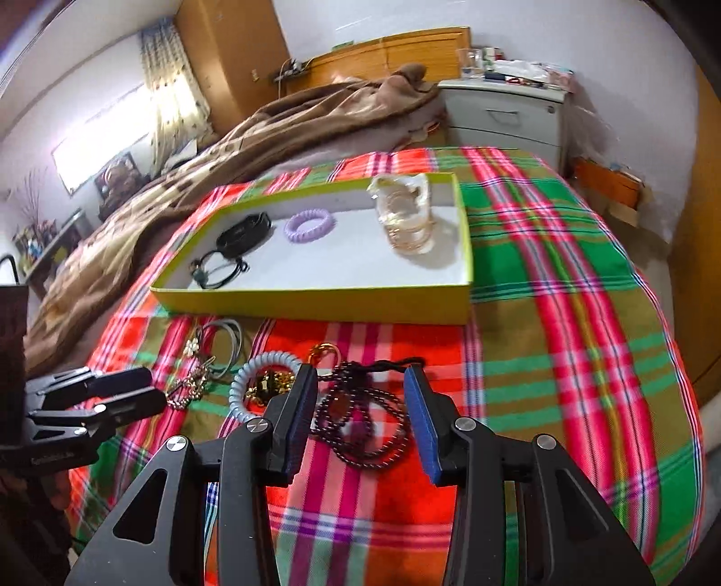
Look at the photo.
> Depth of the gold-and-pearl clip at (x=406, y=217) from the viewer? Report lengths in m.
0.188
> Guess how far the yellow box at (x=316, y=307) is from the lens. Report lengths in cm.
16.7
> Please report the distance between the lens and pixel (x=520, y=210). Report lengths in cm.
21.8
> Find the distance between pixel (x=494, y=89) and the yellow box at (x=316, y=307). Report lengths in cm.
83.0
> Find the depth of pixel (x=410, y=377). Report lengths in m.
0.106
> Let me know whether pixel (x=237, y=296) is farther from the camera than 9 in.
Nope
